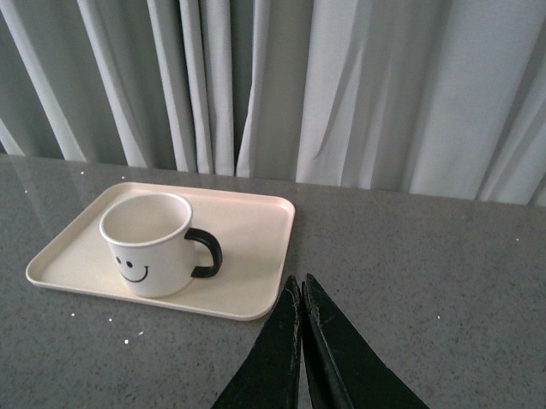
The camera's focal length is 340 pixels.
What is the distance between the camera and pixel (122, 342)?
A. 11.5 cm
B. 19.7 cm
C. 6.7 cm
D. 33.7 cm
D.
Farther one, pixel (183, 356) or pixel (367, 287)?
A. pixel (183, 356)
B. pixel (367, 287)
B.
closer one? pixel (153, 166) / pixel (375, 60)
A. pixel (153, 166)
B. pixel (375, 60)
B.
